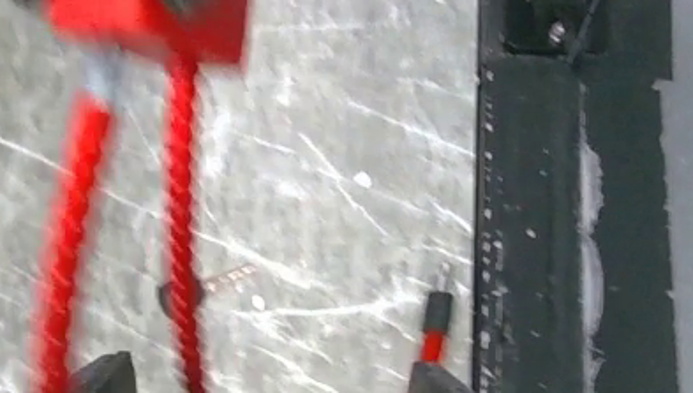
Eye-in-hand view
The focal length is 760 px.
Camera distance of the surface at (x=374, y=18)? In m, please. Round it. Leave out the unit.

0.56

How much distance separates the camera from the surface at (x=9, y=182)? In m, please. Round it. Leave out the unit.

0.51

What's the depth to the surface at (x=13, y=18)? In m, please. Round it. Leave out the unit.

0.56

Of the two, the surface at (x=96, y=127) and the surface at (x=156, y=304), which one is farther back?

surface at (x=156, y=304)

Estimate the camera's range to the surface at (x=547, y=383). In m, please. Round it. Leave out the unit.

0.46

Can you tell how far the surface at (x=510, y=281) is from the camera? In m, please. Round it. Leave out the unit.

0.48

